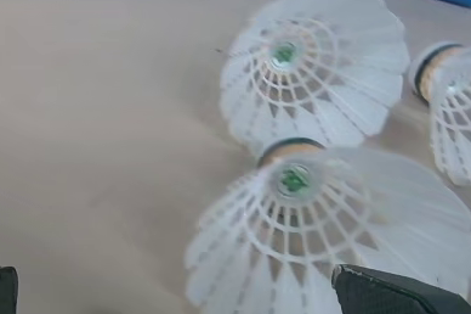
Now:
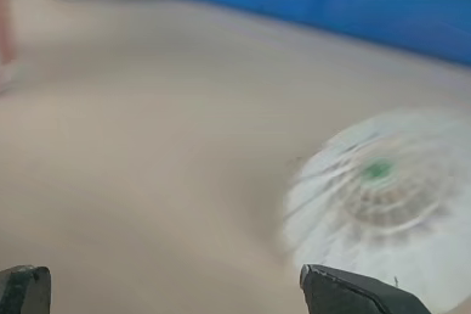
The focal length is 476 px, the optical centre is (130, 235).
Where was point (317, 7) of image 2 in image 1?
out of view
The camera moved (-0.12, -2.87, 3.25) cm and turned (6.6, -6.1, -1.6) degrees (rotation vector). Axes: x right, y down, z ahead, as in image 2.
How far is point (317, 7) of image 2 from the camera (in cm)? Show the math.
Match in image 1: out of view, so can't triangulate
Depth by eye ~ 31.9 cm
